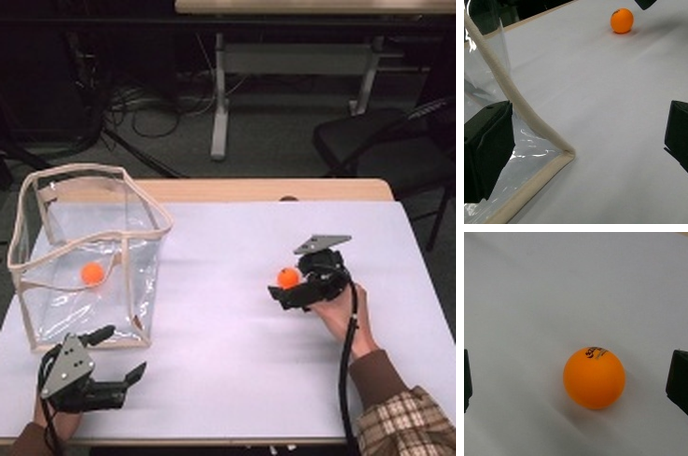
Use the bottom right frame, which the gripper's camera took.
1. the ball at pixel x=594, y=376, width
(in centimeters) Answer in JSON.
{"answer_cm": 3.8}
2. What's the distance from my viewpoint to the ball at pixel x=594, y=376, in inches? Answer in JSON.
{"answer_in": 4.6}
